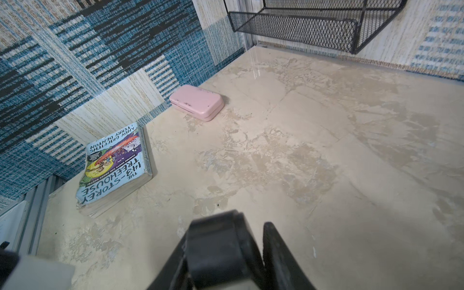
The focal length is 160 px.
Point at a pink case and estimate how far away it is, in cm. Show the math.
Pixel: (197, 102)
Endpoints: (191, 115), (201, 88)
Size in pixels = √((201 - 191)² + (115 - 88)²) = 29 px
Actual size ≈ 7.4 cm
Distance = focal length · actual size / size in pixels = 160 · 7.4 / 29 = 40.8 cm
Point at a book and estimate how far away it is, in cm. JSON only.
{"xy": [118, 168], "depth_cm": 34.1}
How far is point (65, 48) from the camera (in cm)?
36.2
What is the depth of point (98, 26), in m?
0.374
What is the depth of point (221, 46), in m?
0.562
